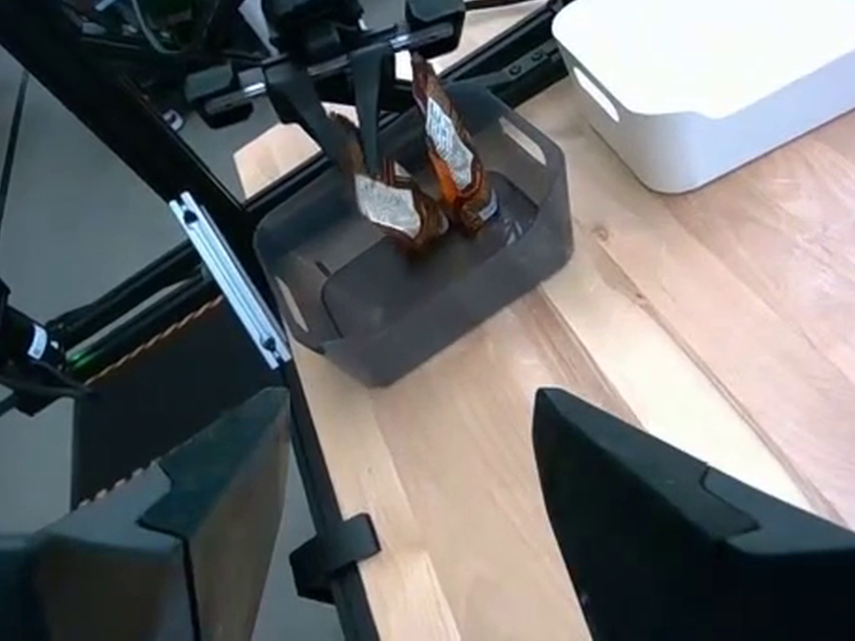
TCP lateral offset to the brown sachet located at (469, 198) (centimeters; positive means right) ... +7.2
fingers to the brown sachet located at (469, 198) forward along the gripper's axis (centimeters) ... 33.5
